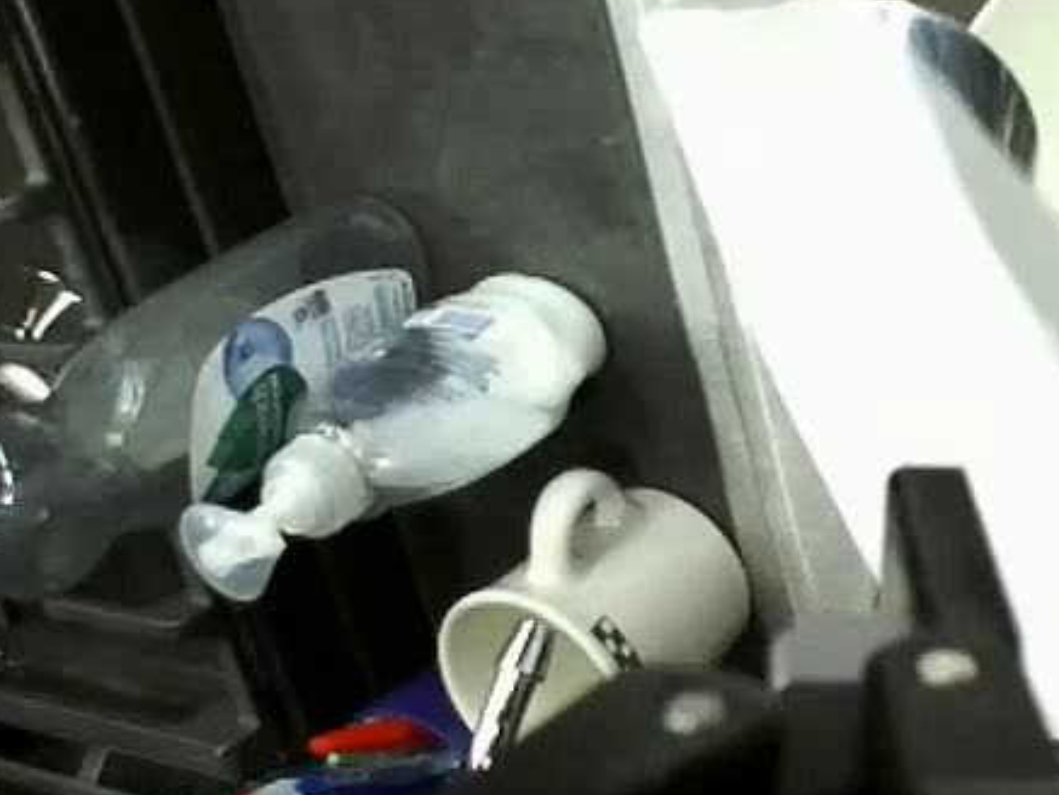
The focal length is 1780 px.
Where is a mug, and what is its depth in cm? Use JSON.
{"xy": [631, 592], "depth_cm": 59.9}
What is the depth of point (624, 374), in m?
0.635
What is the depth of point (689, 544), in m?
0.624
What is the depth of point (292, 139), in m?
0.672
